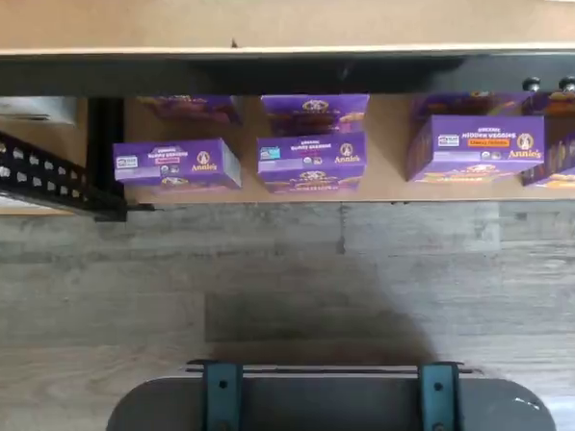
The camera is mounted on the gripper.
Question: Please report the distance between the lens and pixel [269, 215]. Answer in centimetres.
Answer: 100.5

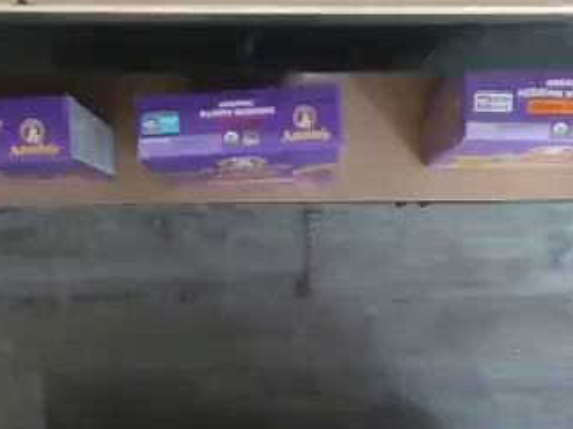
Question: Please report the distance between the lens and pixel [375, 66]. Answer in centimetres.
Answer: 32.4

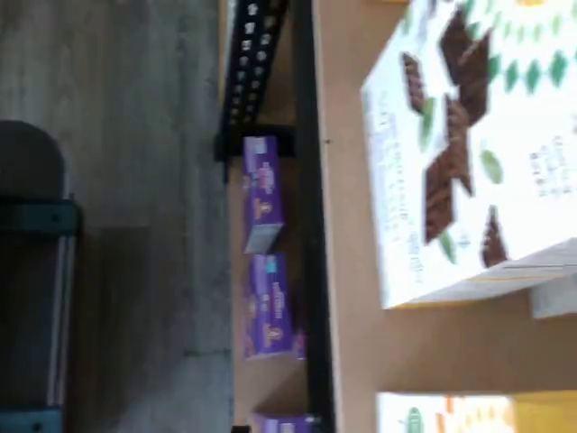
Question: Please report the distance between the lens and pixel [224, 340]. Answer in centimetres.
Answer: 99.4

